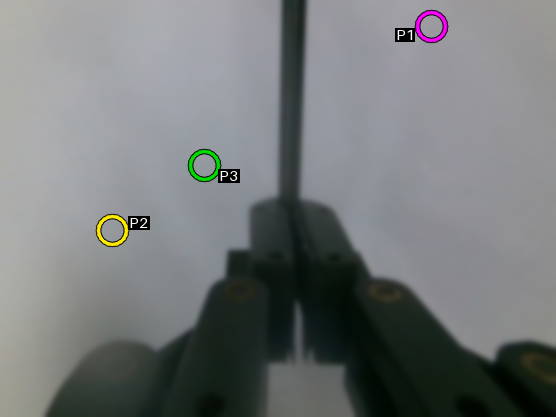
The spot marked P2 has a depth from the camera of 5.9 inches.
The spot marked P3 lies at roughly 5.7 inches from the camera.
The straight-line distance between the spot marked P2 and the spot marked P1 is 5.6 inches.
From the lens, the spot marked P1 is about 5.4 inches away.
